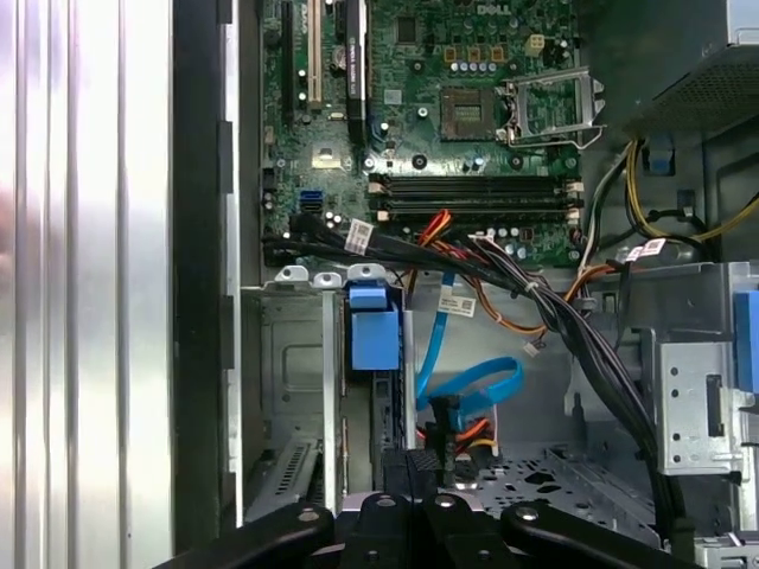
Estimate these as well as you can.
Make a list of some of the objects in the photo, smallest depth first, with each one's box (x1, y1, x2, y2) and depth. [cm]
blue plastic latch: [734, 292, 759, 394]; 21.0 cm
blue plastic latch: [349, 286, 388, 311]; 21.1 cm
blue plastic latch: [351, 309, 401, 371]; 21.5 cm
black cable bundle: [264, 215, 685, 538]; 25.9 cm
black RAM slot: [345, 0, 368, 146]; 29.4 cm
yellow cable: [626, 141, 759, 242]; 34.1 cm
black RAM slot: [377, 207, 566, 226]; 34.4 cm
black RAM slot: [371, 200, 570, 215]; 34.8 cm
black RAM slot: [370, 175, 562, 199]; 35.2 cm
black RAM slot: [370, 194, 583, 211]; 35.3 cm
metal CPU socket bracket: [496, 68, 605, 149]; 35.7 cm
black RAM slot: [281, 0, 294, 126]; 35.7 cm
green motherboard: [262, 0, 581, 266]; 36.2 cm

